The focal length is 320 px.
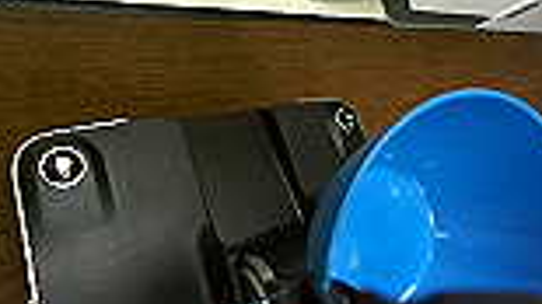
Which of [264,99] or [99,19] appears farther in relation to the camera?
[264,99]

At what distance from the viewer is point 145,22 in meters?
0.81

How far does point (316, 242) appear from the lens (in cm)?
14.9

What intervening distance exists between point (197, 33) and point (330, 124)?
0.47 m

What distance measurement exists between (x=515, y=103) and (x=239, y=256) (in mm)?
366

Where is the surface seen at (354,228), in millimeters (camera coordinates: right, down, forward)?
(50, 46, 191)

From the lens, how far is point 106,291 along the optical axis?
1.320 feet

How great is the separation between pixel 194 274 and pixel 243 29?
28.92 inches

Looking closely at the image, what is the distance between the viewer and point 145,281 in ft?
1.38

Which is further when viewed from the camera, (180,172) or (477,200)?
(180,172)

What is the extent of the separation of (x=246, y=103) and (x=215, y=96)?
0.10 m

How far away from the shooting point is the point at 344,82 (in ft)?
3.52

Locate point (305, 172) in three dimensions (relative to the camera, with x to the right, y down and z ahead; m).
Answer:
(0.067, 0.040, 0.613)

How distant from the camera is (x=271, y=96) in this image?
943 mm

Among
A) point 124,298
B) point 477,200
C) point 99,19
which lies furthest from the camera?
point 99,19

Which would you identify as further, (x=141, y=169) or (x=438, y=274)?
(x=141, y=169)

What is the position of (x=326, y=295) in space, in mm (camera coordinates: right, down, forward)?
(20, 50, 112)

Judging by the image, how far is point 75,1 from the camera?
730 mm

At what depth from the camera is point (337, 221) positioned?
0.14 m

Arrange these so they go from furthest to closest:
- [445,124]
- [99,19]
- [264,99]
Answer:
[264,99], [99,19], [445,124]

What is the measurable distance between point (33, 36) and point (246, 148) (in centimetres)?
53.9

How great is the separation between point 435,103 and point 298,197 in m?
0.46

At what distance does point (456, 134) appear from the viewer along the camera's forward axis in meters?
0.18
